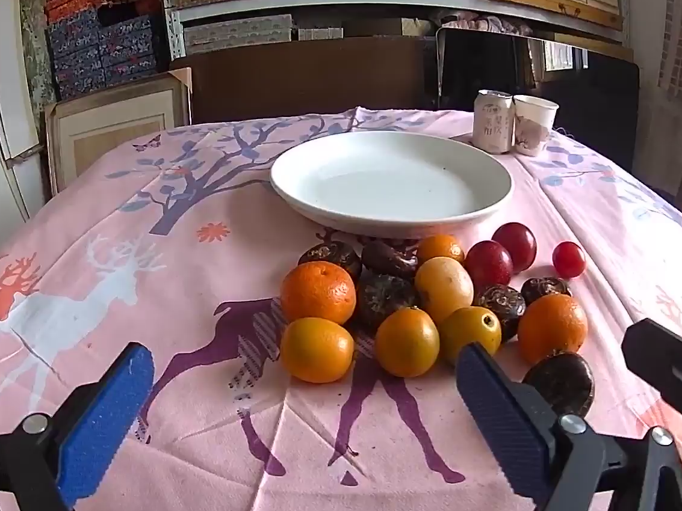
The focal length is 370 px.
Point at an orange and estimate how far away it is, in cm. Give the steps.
Position in the image: (320, 288)
Edge pixels: (281, 289), (355, 294)
Size in the image = √((355 - 281)² + (294 - 289)²) = 74 px
True size ≈ 4.4 cm
Depth = focal length × true size / size in the image = 370 × 4.4 / 74 = 22.0 cm
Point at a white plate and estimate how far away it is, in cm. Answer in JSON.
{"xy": [367, 183], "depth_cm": 40.4}
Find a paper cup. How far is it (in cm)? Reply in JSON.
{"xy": [534, 112], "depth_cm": 43.6}
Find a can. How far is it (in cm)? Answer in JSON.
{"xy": [494, 107], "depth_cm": 45.9}
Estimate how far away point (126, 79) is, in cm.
124.5
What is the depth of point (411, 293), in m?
0.225
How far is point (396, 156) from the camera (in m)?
0.458
